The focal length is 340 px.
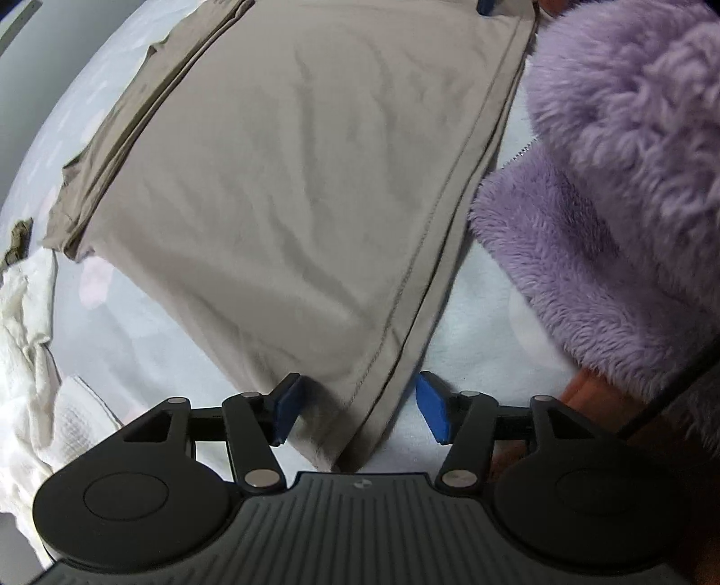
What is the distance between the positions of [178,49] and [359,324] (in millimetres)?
408

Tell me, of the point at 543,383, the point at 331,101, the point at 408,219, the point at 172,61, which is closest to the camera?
the point at 543,383

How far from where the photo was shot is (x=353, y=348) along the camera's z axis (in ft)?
0.49

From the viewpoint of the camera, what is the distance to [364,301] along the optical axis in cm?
15.1

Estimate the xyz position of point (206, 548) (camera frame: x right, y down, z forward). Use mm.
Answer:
(-25, 41, 39)

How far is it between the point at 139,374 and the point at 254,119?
7.05 inches

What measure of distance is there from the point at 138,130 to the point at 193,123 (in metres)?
0.10

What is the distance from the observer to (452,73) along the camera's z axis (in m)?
0.16

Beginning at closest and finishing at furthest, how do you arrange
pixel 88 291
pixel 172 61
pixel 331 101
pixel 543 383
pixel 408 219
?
pixel 543 383 < pixel 408 219 < pixel 331 101 < pixel 88 291 < pixel 172 61

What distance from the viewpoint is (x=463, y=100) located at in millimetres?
156

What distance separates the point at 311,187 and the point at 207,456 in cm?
15.1

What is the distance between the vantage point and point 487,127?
0.492ft

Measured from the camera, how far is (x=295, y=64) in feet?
0.63

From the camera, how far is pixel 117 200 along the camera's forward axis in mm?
221

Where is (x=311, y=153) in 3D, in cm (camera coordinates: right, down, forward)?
(-2.8, -8.0, 17.0)

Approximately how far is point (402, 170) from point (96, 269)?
0.809 feet

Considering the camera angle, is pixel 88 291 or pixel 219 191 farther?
pixel 88 291

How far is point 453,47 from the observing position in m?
0.16

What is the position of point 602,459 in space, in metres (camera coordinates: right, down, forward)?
(0.054, 0.036, 0.055)

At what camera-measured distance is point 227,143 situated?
0.622ft

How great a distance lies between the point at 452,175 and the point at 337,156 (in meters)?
0.06

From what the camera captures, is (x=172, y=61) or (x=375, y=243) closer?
(x=375, y=243)

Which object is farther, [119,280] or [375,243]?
[119,280]
